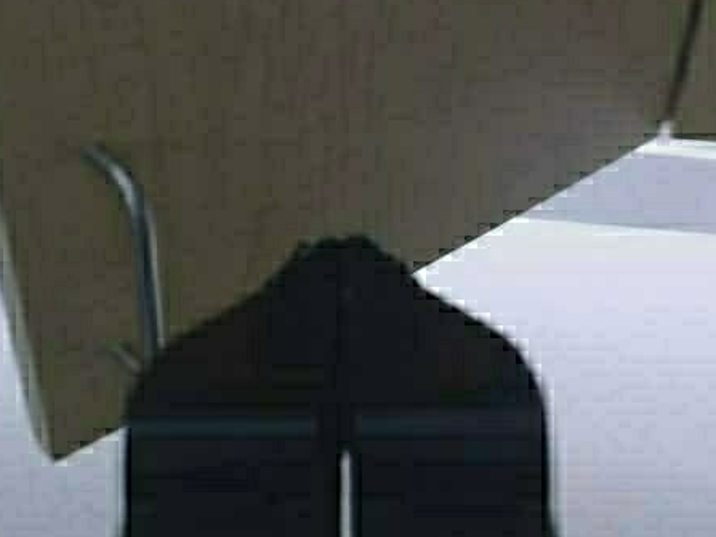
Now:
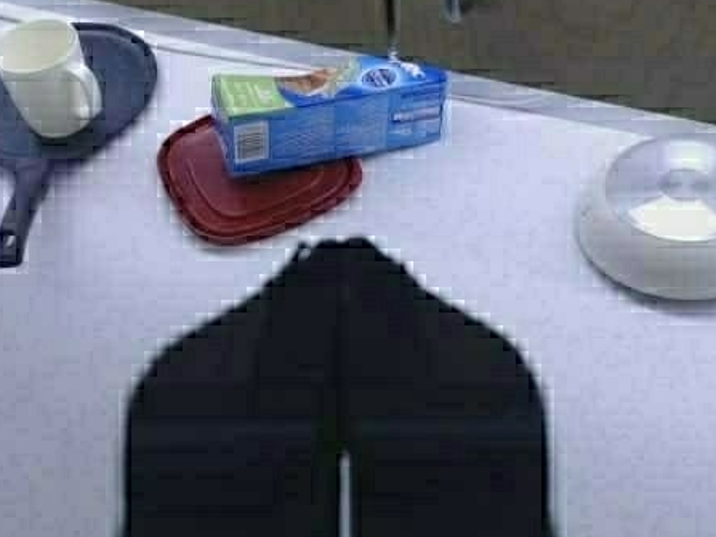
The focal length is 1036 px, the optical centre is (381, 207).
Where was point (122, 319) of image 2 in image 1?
out of view
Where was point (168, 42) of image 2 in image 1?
out of view
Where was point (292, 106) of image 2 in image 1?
out of view
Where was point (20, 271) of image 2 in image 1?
out of view
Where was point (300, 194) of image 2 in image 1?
out of view
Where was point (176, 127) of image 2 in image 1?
out of view
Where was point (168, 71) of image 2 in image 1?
out of view
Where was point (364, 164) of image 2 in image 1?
out of view
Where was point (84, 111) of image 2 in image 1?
out of view
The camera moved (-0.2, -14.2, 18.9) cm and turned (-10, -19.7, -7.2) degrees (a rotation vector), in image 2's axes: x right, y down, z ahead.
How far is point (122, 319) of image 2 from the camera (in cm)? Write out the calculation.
Match in image 1: out of view, so can't triangulate
Depth ≈ 75.3 cm
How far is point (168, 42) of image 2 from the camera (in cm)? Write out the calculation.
Match in image 1: out of view, so can't triangulate
Depth ≈ 95.6 cm
